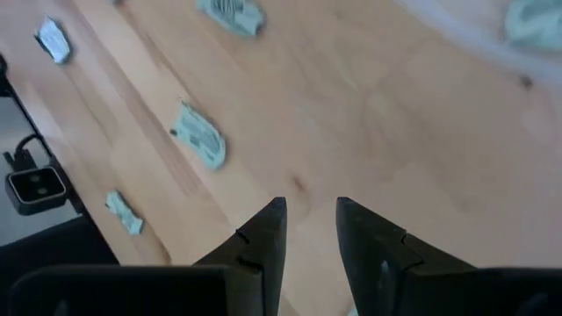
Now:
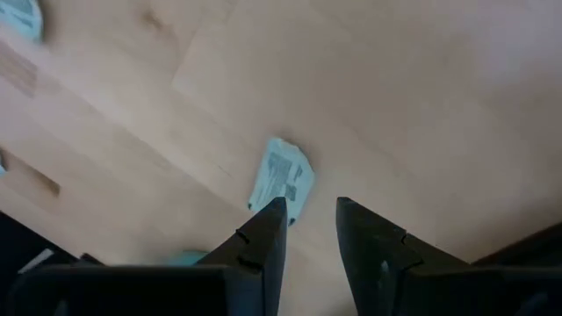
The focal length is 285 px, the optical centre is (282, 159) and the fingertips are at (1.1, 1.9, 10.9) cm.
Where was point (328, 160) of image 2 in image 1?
out of view
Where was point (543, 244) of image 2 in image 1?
out of view
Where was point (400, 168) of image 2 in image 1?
out of view
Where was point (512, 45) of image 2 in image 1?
out of view
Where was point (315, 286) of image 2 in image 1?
out of view
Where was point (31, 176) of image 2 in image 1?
[154, 244]
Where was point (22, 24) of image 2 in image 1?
[207, 157]
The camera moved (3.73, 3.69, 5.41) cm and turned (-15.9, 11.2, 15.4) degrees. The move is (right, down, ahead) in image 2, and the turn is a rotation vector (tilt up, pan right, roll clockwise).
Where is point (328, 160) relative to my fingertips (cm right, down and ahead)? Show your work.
In image 1: out of view, so can't triangulate
Depth ~ 17.0 cm
Right of the camera = (x - centre x) * depth / focal length = (328 - 282) * 17.0 / 285 = 2.7 cm
Down from the camera = (y - centre y) * depth / focal length = (160 - 159) * 17.0 / 285 = 0.1 cm
From the fingertips = (right, down, depth) - fingertips = (2.7, 0.1, 17.0) - (1.1, 1.9, 10.9) = (1.6, -1.8, 6.1) cm
Would closing now pinch that exact spot? no
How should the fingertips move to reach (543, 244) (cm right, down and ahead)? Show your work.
In image 1: out of view, so can't triangulate
Depth ~ 15.8 cm
Right of the camera ~ 14.6 cm
Down from the camera ~ 4.8 cm
From the fingertips = (right, down, depth) - fingertips = (14.6, 4.8, 15.8) - (1.1, 1.9, 10.9) = (13.5, 2.9, 4.9) cm
Would closing now pinch that exact spot? no
